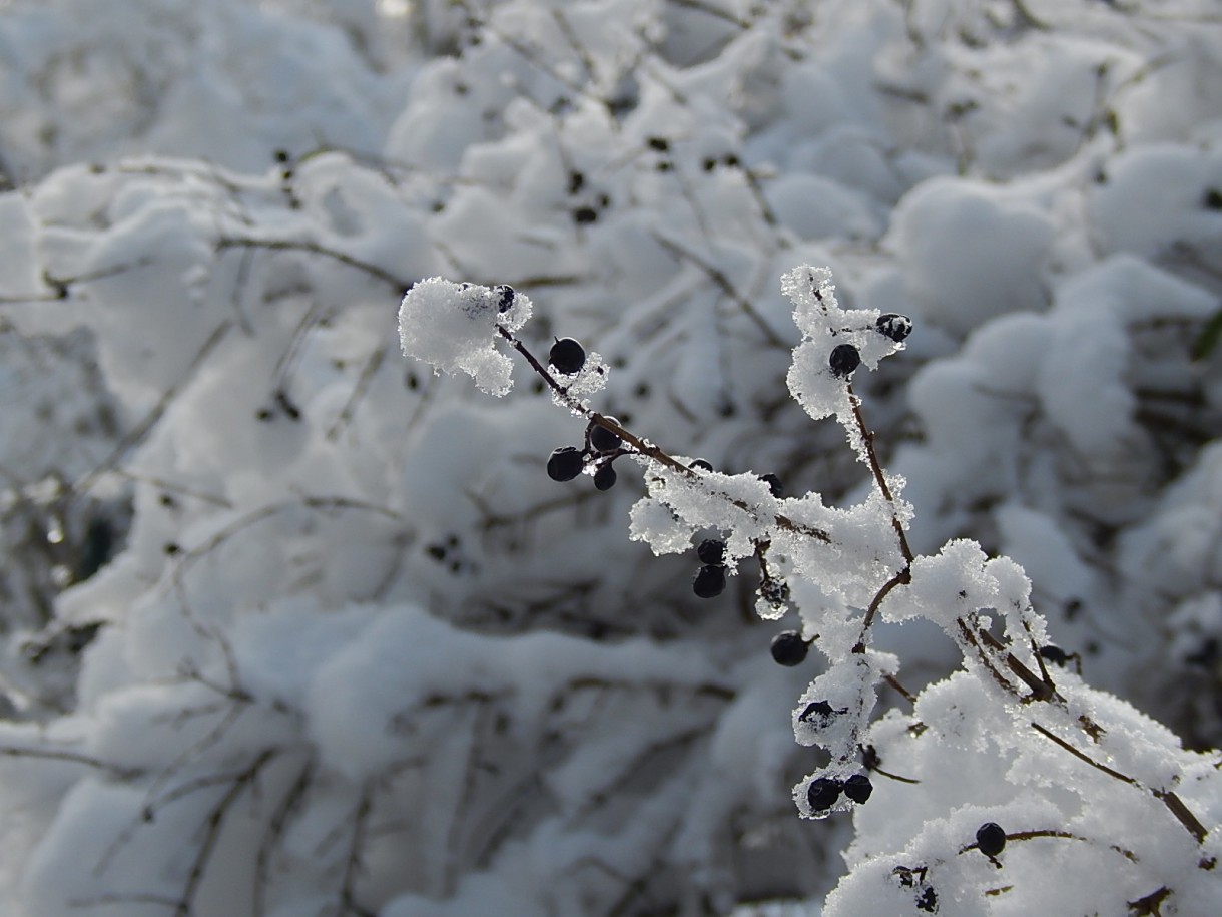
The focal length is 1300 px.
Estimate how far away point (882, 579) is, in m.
0.26
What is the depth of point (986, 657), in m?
0.25
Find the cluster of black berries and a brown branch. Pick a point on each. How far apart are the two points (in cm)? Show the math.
Cluster of black berries: pixel (595, 432), depth: about 26.7 cm
Brown branch: pixel (645, 444), depth: about 24.4 cm
Gap across the image: about 1.0 cm
Depth gap = 26.7 - 24.4 = 2.3 cm
Total distance = sqrt(gap across the image^2 + depth gap^2) = sqrt(1.0^2 + 2.3^2) = 2.5 cm
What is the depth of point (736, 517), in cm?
24.8
